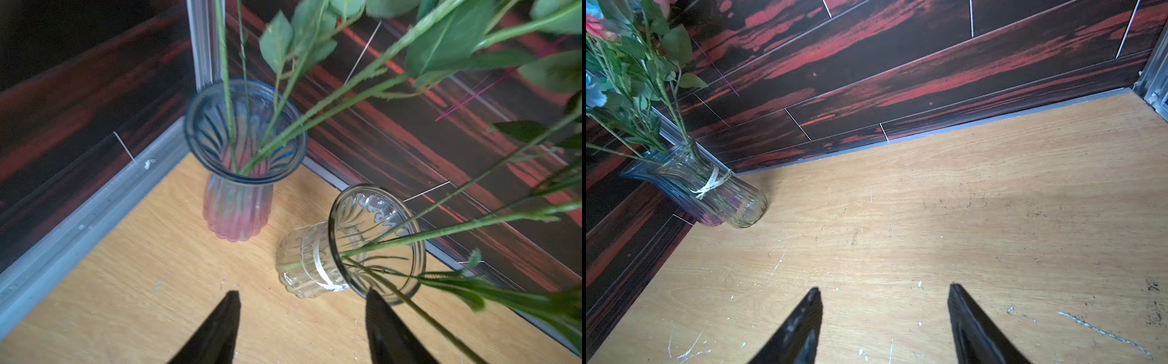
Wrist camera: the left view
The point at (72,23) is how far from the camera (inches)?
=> I'd estimate 8.1 inches.
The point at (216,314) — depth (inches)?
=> 3.0 inches or so.
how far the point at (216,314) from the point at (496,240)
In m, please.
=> Straight line: 0.477 meters.
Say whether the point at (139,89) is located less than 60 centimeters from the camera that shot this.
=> yes
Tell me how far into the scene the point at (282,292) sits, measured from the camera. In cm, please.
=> Around 33.2 centimeters.
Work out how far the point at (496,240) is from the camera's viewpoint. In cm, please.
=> Depth: 35.9 centimeters.
